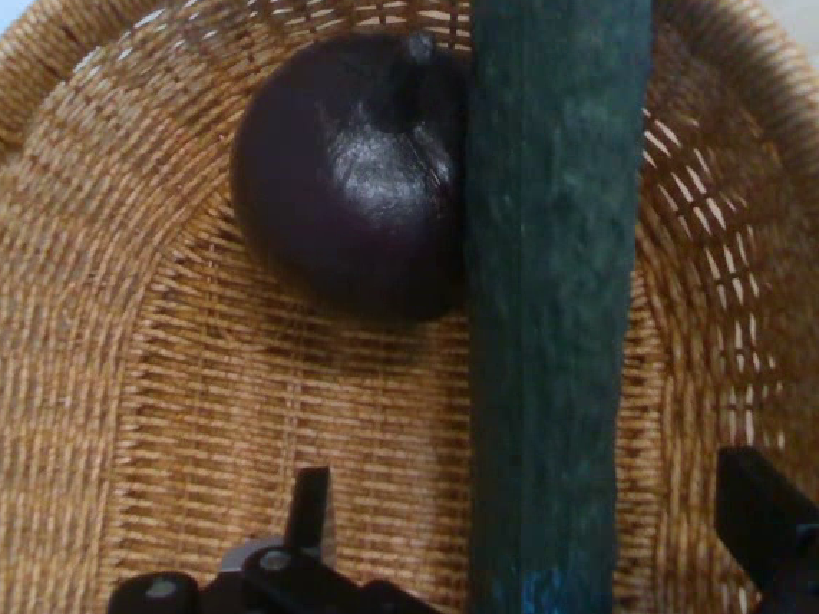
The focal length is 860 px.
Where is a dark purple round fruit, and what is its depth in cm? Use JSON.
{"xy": [353, 168], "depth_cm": 20.6}
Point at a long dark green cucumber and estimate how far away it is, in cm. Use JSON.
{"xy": [545, 283], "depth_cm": 18.6}
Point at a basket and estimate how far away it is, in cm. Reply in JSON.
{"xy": [73, 425], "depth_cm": 26.8}
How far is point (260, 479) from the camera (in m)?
0.270
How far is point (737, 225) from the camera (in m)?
0.225
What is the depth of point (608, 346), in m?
0.190
